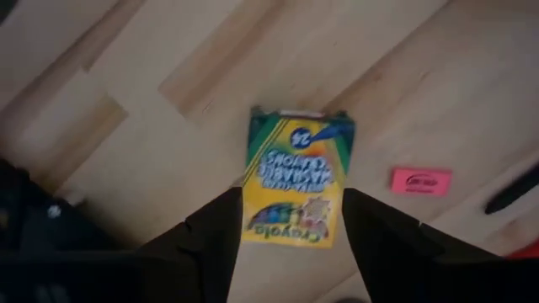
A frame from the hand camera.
[INFO] the crayon box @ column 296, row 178 lateral position vs fingertips (mm; use signs: + is right): +8
[INFO] remaining stroke from fingertips to the crayon box (mm): 80
